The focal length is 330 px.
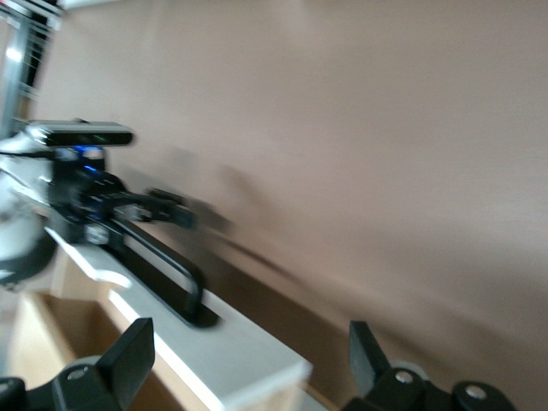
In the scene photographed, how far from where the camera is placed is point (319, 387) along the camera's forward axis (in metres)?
0.346

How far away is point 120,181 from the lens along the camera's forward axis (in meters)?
0.379

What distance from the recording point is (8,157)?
37.9 centimetres

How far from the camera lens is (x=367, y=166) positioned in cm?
33.6

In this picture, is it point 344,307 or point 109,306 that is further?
point 109,306

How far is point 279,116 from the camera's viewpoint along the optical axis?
0.423m

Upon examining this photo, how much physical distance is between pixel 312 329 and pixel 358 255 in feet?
0.323

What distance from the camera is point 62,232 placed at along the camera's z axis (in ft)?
1.112

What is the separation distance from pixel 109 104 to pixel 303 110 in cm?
59.5

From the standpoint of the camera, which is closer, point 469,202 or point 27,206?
point 469,202

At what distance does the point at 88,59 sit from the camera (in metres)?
0.905

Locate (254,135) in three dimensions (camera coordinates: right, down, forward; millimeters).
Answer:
(-29, -97, 451)

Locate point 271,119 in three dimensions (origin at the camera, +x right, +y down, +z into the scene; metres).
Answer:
(-0.007, -0.114, 0.433)

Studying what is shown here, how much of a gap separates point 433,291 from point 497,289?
0.154 ft

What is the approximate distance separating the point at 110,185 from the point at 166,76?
13.45 inches

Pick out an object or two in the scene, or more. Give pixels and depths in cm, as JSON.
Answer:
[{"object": "handle", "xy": [164, 252], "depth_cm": 28.2}]

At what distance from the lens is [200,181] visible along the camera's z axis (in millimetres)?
522

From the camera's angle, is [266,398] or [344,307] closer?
[266,398]
